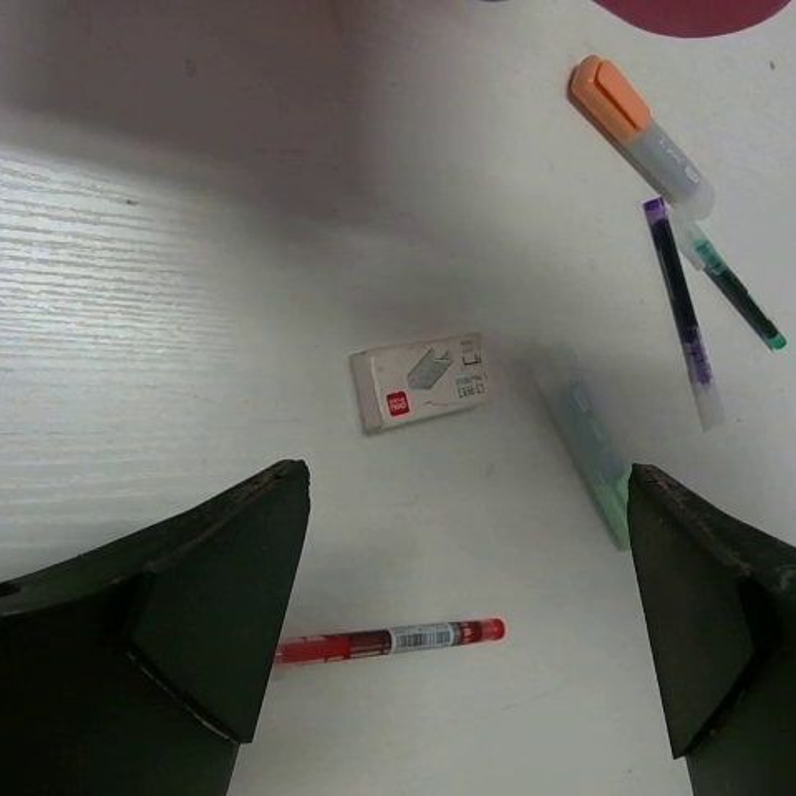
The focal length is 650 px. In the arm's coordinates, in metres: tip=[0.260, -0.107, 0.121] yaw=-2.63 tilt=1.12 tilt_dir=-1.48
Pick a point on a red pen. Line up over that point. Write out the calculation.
Red pen: at (390, 637)
Where the gripper would land: (277, 469)
Offset right in the picture ≈ 0.046 m
Offset up in the picture ≈ -0.066 m
Picture right, in the arm's axes = (cos(yaw), sin(yaw)) = (cos(-2.63), sin(-2.63)) = (-0.872, -0.490)
Picture up, in the arm's axes = (-sin(yaw), cos(yaw)) = (0.490, -0.872)
Move = offset right * picture right + offset up * picture up = 0.046 * (-0.872, -0.490) + (-0.066) * (0.490, -0.872) = (-0.072, 0.035) m
Goal = tip + move = (0.260, -0.107) + (-0.072, 0.035) = (0.188, -0.072) m
Length of the move = sqrt((-0.072)^2 + 0.035^2) = 0.080 m
Lined up to begin with (within 0.02 m)? 0.080 >= 0.02, so no
